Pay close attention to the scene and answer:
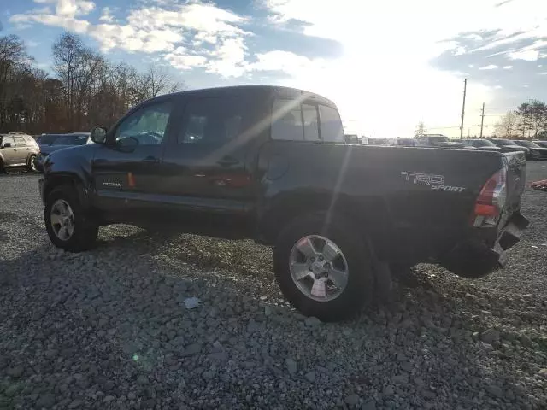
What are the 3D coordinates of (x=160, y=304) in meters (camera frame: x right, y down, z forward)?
(-1.03, 0.91, 3.88)

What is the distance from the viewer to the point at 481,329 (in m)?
3.43

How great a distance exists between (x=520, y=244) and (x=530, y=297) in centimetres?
237

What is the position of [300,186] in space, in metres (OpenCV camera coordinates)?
(0.23, -0.16, 3.61)

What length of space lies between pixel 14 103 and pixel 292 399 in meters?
66.5

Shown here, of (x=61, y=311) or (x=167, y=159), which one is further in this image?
(x=167, y=159)

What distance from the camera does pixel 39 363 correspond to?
9.57 ft

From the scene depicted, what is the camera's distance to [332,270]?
3471mm

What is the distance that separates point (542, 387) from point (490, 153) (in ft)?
5.13

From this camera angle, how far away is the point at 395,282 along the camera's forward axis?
449 cm

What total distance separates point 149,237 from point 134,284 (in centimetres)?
193

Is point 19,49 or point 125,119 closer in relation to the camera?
point 125,119

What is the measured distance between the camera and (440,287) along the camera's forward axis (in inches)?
171

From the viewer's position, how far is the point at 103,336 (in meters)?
3.29

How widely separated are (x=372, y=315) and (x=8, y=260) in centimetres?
433

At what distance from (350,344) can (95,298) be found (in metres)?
2.41

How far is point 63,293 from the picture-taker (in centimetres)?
411

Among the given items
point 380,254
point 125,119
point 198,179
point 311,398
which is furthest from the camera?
point 125,119

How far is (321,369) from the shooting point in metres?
2.87

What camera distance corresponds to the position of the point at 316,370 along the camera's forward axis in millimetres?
2857

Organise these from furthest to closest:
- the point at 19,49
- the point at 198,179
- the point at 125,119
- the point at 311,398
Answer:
the point at 19,49, the point at 125,119, the point at 198,179, the point at 311,398

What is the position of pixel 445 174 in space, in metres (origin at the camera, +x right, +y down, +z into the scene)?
(1.24, -0.22, 3.06)

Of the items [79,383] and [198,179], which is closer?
[79,383]
